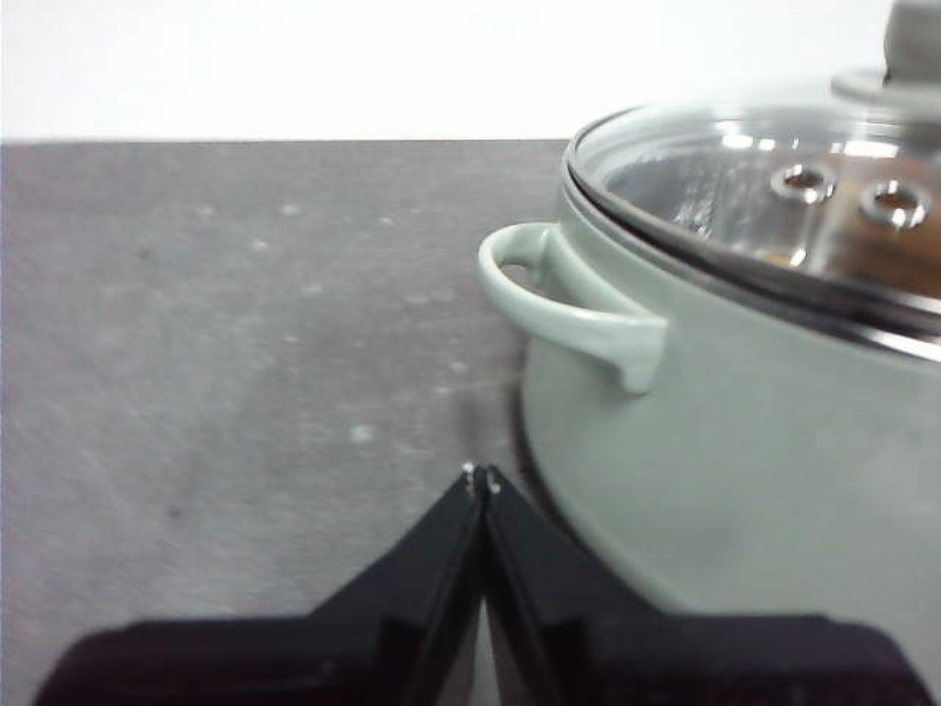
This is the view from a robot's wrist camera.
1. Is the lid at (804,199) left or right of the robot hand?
right
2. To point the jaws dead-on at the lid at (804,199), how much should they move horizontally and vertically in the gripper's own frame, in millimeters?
right: 160, then up: 27
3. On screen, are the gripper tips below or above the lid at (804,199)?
below
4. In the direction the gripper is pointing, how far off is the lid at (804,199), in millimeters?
222
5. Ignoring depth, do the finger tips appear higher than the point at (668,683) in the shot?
yes
